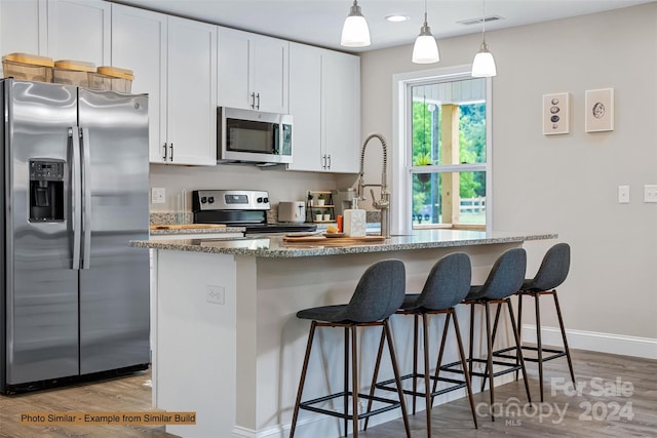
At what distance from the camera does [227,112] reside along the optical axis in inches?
231

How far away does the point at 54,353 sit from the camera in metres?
4.45

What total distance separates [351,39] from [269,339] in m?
1.42

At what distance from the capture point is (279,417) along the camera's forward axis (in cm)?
335

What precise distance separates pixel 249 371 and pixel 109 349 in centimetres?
174

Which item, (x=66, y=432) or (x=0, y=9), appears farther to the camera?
(x=0, y=9)

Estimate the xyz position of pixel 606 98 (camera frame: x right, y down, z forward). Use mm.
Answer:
(1957, -847, 5555)

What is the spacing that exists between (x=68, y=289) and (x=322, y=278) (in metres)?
1.73

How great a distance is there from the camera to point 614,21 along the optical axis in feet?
18.1

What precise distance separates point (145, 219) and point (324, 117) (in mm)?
2368

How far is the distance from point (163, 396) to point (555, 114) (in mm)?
3623

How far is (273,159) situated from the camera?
625 centimetres

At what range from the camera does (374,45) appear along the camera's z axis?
673cm

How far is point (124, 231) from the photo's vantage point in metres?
4.72

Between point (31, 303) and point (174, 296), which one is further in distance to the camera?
point (31, 303)

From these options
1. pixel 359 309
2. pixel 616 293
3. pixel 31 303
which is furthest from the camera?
pixel 616 293

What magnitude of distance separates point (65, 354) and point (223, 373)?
1538mm

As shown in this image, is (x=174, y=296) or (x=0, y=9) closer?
(x=174, y=296)

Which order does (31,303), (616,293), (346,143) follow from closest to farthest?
(31,303) < (616,293) < (346,143)

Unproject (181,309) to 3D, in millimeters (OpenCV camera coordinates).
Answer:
(-669, 410, 3578)

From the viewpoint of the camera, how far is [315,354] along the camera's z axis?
138 inches

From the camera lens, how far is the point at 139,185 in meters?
4.79

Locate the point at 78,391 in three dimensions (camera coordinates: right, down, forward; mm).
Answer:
(-1405, 969, 4430)
